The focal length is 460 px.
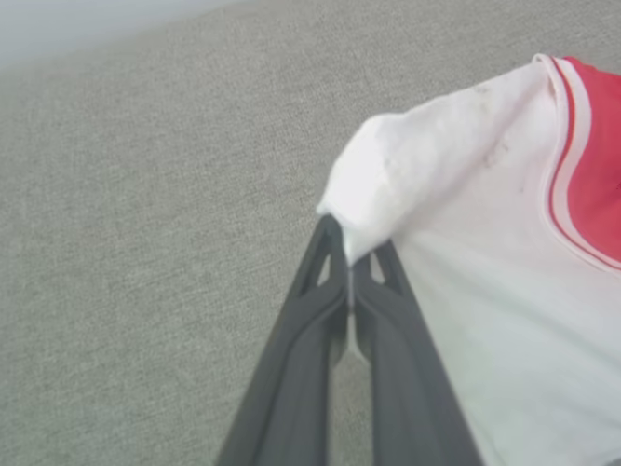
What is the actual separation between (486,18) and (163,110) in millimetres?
214

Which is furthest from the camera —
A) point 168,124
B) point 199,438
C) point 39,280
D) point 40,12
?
point 40,12

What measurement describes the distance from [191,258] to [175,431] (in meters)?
0.07

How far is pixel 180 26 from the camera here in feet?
1.10

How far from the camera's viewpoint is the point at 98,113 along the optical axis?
30.0 cm

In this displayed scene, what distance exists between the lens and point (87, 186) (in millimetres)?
268

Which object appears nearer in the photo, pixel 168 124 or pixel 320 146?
pixel 320 146

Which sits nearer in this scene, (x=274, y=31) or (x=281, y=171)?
(x=281, y=171)

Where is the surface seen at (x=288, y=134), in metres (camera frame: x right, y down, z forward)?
(-0.012, -0.055, 0.258)

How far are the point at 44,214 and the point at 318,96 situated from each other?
16.3 cm

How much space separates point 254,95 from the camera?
279 millimetres

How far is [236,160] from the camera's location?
0.26 m

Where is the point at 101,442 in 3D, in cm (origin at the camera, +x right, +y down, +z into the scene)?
(-8.3, 8.3, 20.2)

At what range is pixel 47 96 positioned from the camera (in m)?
0.33

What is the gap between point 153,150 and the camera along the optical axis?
272mm

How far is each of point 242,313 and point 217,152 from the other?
9.6cm

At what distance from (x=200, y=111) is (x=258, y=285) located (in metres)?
0.12

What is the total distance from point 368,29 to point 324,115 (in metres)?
0.08

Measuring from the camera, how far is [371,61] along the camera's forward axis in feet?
0.90

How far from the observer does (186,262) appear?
231 millimetres

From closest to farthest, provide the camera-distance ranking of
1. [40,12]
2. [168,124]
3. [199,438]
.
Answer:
1. [199,438]
2. [168,124]
3. [40,12]

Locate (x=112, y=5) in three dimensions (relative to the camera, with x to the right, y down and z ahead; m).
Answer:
(-0.208, -0.240, 0.487)
